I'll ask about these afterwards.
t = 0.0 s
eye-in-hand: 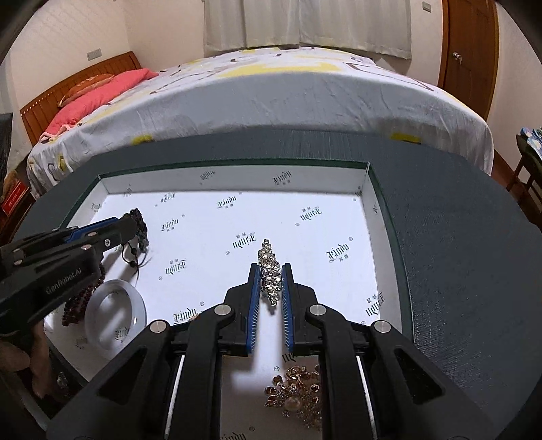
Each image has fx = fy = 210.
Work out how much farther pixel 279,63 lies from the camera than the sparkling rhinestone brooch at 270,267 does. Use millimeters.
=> 297
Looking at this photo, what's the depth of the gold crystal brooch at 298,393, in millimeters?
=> 80
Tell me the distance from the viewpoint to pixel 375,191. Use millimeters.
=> 149
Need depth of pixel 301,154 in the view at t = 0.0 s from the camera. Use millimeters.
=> 276
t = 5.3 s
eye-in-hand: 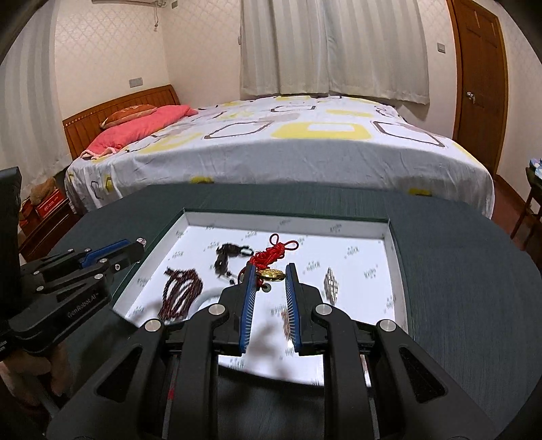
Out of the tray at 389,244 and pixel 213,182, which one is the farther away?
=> pixel 213,182
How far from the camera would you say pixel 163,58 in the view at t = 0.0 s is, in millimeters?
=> 1355
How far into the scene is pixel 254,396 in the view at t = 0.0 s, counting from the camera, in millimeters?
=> 87
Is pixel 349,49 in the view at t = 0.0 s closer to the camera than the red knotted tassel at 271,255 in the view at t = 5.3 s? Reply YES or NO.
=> NO.
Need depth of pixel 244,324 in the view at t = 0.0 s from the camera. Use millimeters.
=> 74
